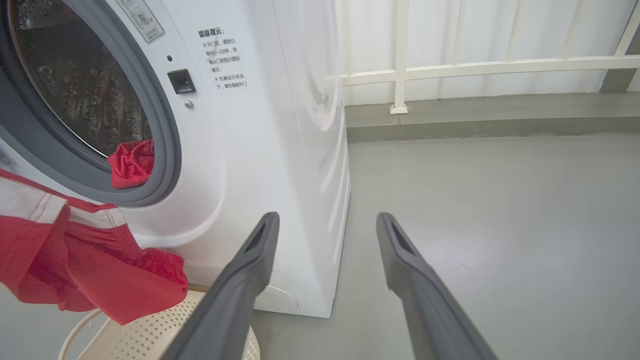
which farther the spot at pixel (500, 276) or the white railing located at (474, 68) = The white railing located at (474, 68)
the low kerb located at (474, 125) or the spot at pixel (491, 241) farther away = The low kerb located at (474, 125)
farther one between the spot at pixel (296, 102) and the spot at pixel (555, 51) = The spot at pixel (555, 51)
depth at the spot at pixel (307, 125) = 32.7 cm
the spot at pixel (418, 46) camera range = 101.9 cm
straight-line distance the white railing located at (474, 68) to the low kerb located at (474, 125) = 24.3 cm
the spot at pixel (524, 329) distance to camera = 44.9 cm
